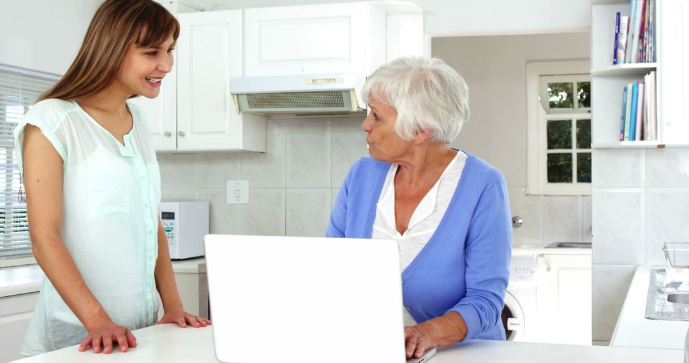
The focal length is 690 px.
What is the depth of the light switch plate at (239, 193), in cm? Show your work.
Opposite edges: (237, 180), (237, 204)
Real span ≈ 12.8 cm
Apparent span = 204 − 180 = 24 px
Distance = focal length × real span / apparent span = 690 × 12.8 / 24 = 368.0 cm
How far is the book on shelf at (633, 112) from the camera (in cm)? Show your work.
Opposite edges: (636, 82), (631, 140)
Real span ≈ 24.4 cm
Apparent span = √((636 − 631)² + (140 − 82)²) = 58 px
Distance = focal length × real span / apparent span = 690 × 24.4 / 58 = 290.3 cm
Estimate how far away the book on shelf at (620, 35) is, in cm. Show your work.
Opposite edges: (620, 12), (616, 64)
Real span ≈ 22.1 cm
Apparent span = √((620 − 616)² + (64 − 12)²) = 52 px
Distance = focal length × real span / apparent span = 690 × 22.1 / 52 = 293.3 cm
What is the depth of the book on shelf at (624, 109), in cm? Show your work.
Opposite edges: (627, 85), (622, 140)
Real span ≈ 23.8 cm
Apparent span = √((627 − 622)² + (140 − 85)²) = 55 px
Distance = focal length × real span / apparent span = 690 × 23.8 / 55 = 298.6 cm
